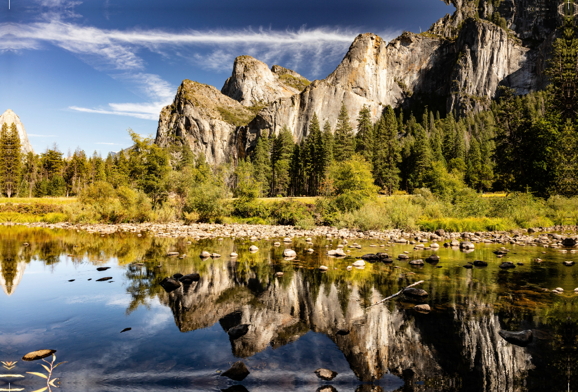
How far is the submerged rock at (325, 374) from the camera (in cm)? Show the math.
Opposite edges: (314, 371), (335, 377)
True span ≈ 35.6 cm
Span in pixels = √((335 − 314)² + (377 − 371)²) = 22 px
Focal length ≈ 270 px
Distance from the camera = focal length × true span ÷ span in pixels = 270 × 35.6 ÷ 22 = 436.9 cm
